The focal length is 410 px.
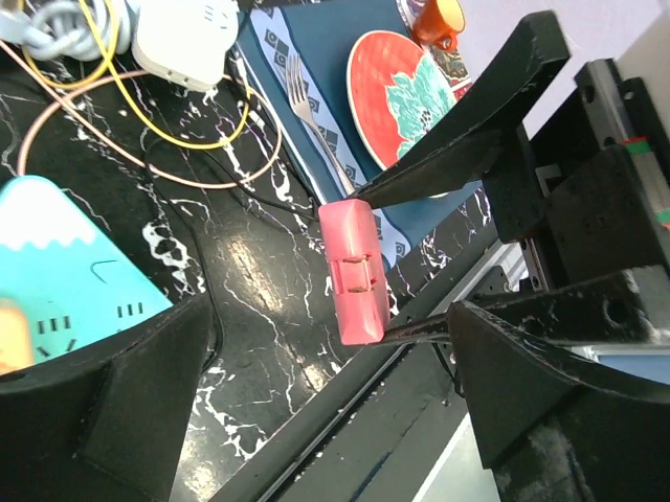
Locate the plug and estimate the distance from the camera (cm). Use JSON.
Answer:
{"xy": [355, 270], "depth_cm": 17.2}

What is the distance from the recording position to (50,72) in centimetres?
29.1

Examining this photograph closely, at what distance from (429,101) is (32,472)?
1.908 ft

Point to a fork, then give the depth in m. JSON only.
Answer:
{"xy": [300, 106], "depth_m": 0.430}

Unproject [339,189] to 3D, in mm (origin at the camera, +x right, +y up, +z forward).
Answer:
(3, 70, 442)

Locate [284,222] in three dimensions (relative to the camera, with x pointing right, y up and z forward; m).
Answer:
(-0.050, 0.031, 0.394)

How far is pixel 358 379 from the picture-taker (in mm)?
420

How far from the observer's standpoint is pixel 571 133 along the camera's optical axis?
0.163 metres

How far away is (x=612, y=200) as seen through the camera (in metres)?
0.130

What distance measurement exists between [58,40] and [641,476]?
36.4 centimetres

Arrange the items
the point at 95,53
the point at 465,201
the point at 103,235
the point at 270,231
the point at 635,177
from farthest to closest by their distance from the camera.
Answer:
the point at 465,201, the point at 270,231, the point at 95,53, the point at 103,235, the point at 635,177

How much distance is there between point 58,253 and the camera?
237 mm

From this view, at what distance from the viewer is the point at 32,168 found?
27.4 cm

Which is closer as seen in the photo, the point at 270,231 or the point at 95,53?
the point at 95,53

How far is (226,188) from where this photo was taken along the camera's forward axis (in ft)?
1.187

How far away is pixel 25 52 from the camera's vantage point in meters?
0.280

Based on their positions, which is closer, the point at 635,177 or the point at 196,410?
the point at 635,177

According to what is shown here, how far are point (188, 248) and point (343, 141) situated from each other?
21.9 cm

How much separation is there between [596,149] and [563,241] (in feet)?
0.120

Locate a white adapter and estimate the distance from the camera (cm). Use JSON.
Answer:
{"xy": [183, 43], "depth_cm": 30.7}
